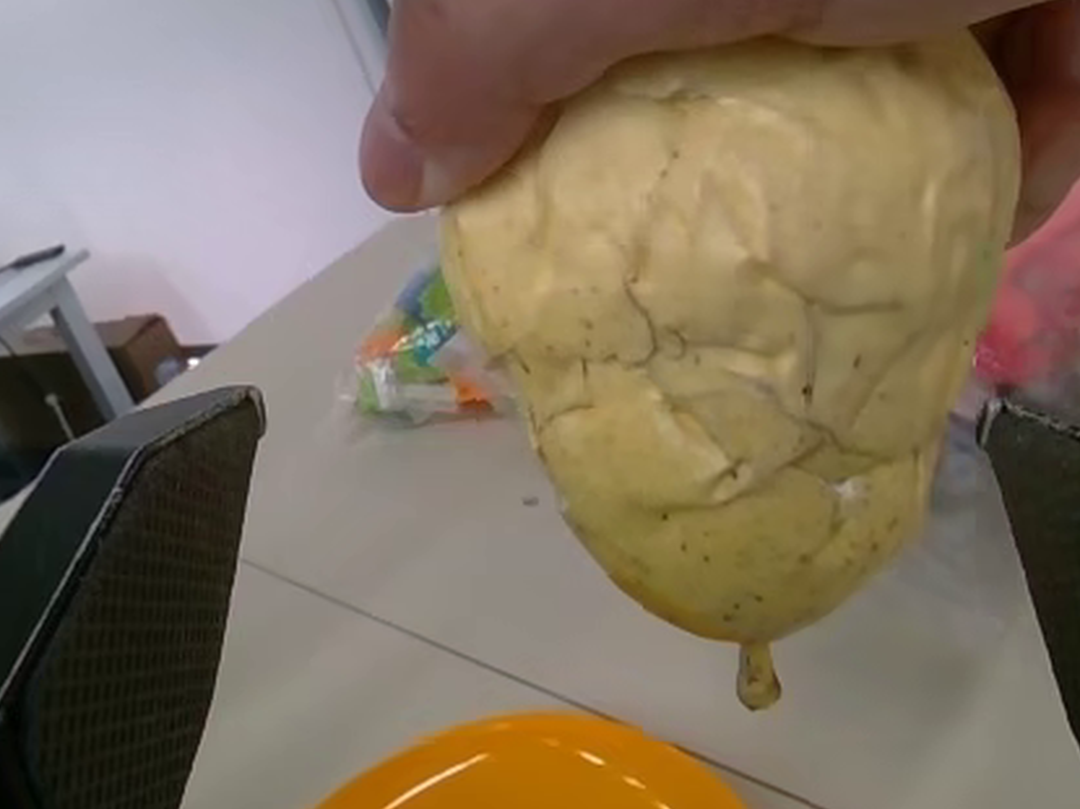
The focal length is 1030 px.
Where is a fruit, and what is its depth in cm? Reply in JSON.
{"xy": [750, 352], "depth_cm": 9.4}
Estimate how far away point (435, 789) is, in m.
0.374
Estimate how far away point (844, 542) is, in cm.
10.1
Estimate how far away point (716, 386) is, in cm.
9.6
